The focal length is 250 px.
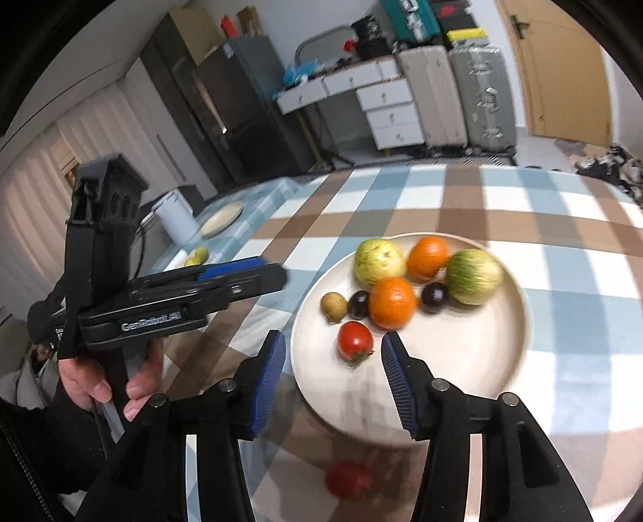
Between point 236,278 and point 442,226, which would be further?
point 442,226

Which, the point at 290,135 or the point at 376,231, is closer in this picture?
the point at 376,231

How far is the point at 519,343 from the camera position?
0.132 meters

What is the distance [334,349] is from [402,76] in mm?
1646

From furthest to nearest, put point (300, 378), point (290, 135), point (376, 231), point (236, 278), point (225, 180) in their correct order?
1. point (225, 180)
2. point (290, 135)
3. point (376, 231)
4. point (300, 378)
5. point (236, 278)

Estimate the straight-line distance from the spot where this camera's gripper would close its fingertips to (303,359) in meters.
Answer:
0.079

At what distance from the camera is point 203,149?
2207 mm

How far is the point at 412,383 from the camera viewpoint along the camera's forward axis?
81 millimetres

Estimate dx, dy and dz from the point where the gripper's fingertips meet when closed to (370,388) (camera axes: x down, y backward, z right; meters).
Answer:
(0.049, -0.047, 0.028)

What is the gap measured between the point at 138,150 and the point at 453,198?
11.620 ft

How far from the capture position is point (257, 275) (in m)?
0.149

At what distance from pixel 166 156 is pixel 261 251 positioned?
3.229 metres

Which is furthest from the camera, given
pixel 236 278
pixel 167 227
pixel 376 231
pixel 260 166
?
pixel 260 166

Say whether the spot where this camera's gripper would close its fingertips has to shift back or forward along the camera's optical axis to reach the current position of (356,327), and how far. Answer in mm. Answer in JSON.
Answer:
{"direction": "forward", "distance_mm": 63}

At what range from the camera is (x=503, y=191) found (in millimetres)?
275

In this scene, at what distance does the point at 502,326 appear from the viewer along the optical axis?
0.159m

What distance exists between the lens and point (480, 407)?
0.067 meters

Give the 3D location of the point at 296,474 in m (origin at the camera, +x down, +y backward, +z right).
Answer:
(0.151, -0.145, -0.028)

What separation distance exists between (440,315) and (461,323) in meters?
0.021

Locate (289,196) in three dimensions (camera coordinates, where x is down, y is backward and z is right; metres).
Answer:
(-0.326, -0.941, -0.173)

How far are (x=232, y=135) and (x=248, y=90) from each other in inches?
21.28

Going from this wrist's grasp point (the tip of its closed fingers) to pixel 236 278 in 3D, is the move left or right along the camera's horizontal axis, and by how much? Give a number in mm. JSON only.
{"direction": "left", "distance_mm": 59}

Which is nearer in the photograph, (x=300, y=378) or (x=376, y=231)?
(x=300, y=378)

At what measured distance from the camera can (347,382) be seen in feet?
0.611

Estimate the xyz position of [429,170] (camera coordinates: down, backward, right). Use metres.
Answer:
(-0.192, -0.385, 0.171)

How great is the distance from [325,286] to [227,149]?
2.503 metres

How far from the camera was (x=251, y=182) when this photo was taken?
232.2cm
